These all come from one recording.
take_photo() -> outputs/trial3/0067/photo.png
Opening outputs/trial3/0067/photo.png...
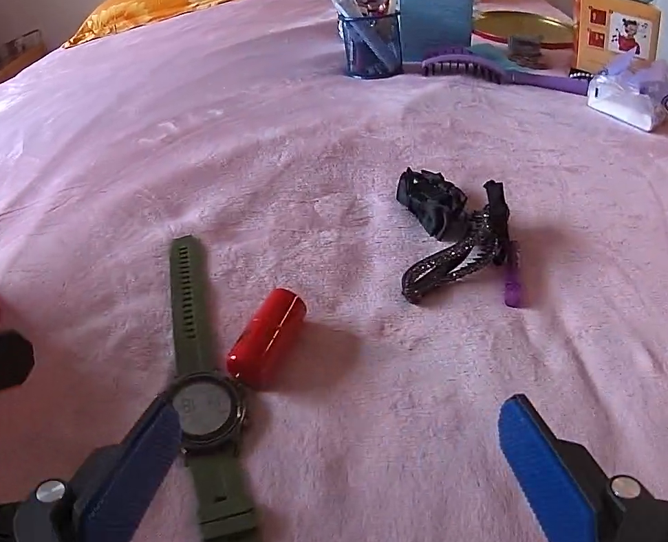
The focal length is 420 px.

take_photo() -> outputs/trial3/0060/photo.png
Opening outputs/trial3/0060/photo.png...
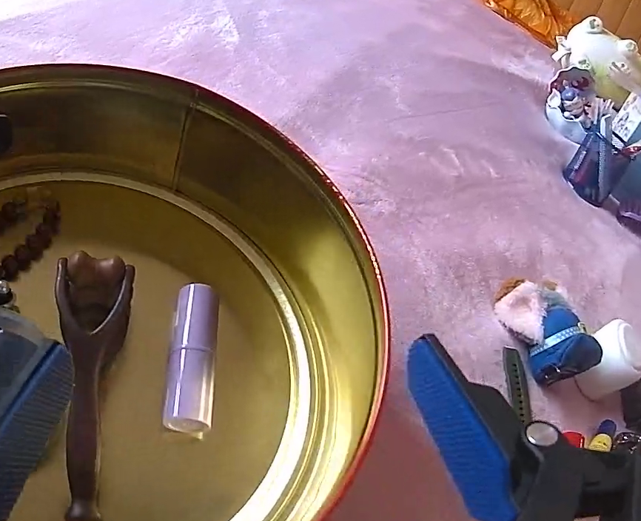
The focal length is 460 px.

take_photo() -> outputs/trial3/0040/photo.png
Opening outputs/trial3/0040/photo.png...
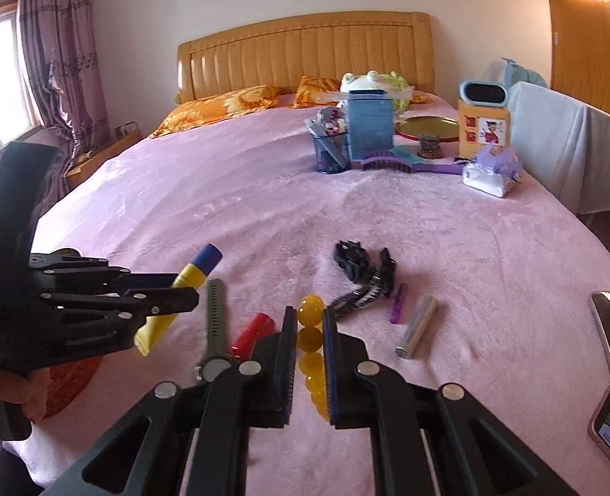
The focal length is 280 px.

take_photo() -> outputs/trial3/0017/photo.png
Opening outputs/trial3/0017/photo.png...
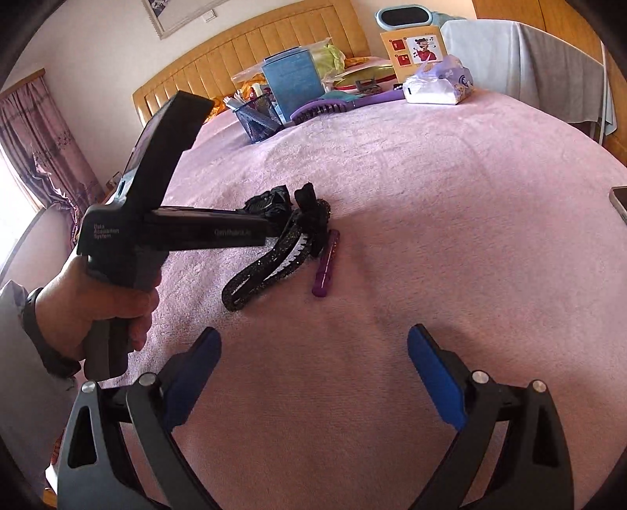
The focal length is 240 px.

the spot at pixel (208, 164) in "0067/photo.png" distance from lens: 14 inches
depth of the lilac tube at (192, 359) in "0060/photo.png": 8 inches
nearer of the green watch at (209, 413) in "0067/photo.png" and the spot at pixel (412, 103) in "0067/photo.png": the green watch at (209, 413) in "0067/photo.png"
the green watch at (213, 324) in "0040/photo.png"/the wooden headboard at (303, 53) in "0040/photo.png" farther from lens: the wooden headboard
